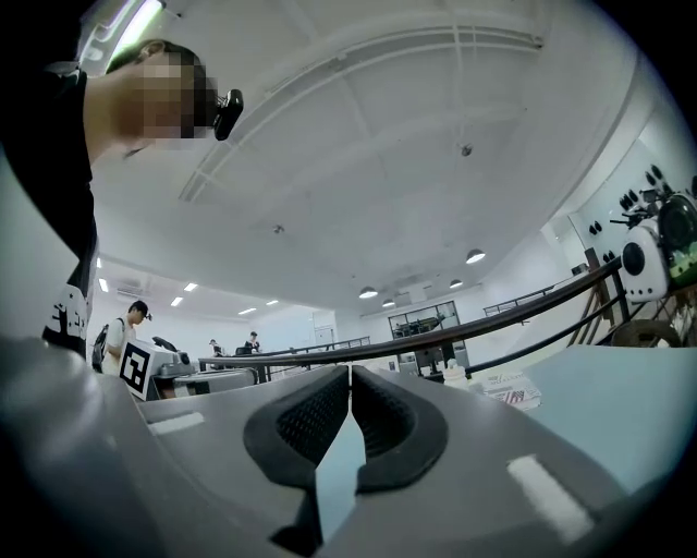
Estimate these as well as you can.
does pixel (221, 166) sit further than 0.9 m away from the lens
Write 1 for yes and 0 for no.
1
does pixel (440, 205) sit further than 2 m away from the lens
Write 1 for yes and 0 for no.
1
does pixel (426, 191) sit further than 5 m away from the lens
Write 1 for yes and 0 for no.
0
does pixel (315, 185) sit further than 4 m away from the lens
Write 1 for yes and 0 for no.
0
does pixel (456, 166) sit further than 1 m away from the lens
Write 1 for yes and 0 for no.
1
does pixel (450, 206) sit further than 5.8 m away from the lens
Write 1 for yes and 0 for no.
0
